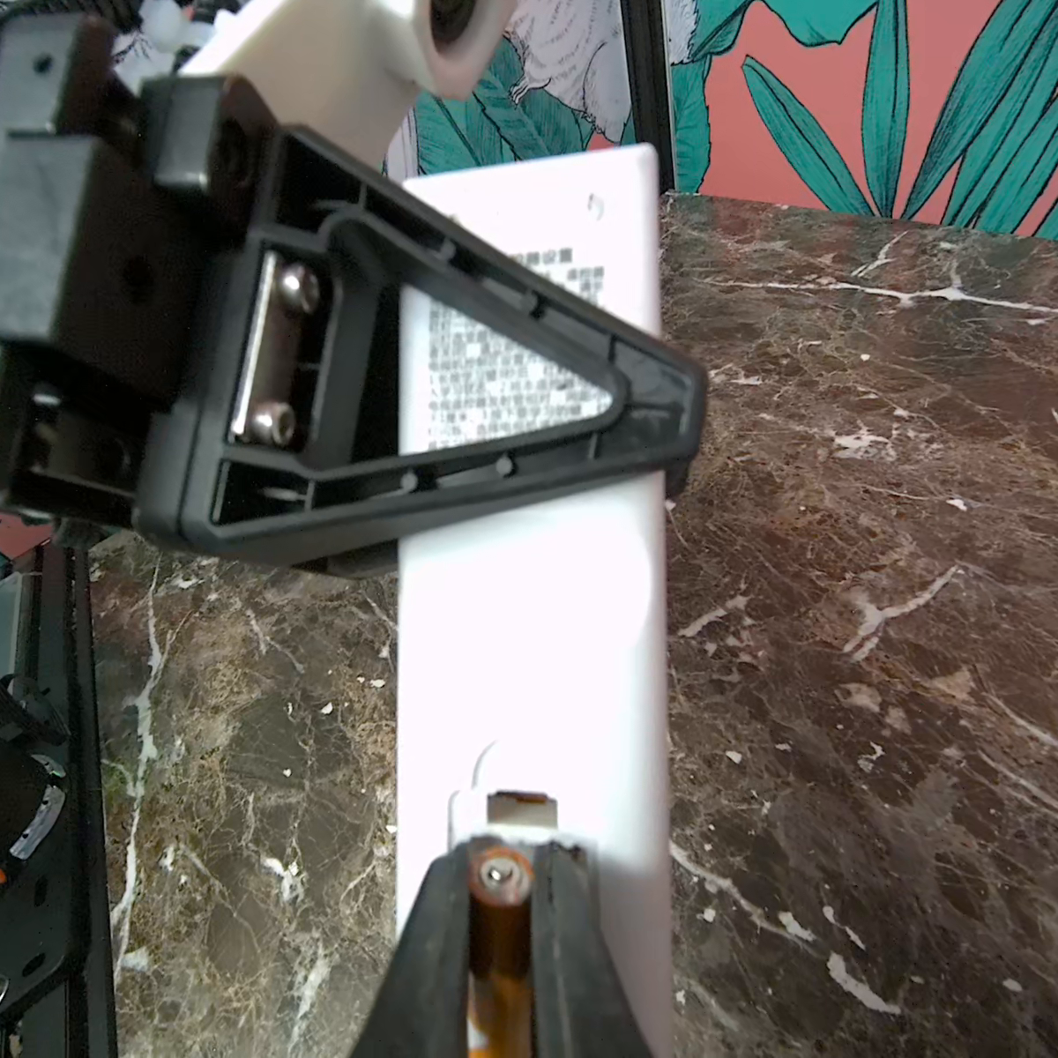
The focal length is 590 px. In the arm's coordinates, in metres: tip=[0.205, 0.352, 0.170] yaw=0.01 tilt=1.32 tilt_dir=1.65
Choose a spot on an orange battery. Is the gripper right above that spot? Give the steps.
Orange battery: pixel (499, 953)
Going straight down, the gripper lands at: (487, 887)
Offset right in the image ≈ 0.004 m
Offset up in the image ≈ -0.010 m
Image right, in the arm's axes = (cos(yaw), sin(yaw)) = (cos(0.01), sin(0.01)) = (1.000, 0.010)
Image up, in the arm's axes = (-sin(yaw), cos(yaw)) = (-0.010, 1.000)
Move = offset right × image right + offset up × image up = 0.004 × (1.000, 0.010) + (-0.010) × (-0.010, 1.000) = (0.004, -0.010) m
Goal = tip + move = (0.205, 0.352) + (0.004, -0.010) = (0.209, 0.342) m
Length of the move = √(0.004² + (-0.010)²) = 0.011 m
Lined up (within 0.02 m)? 0.011 < 0.02, so yes
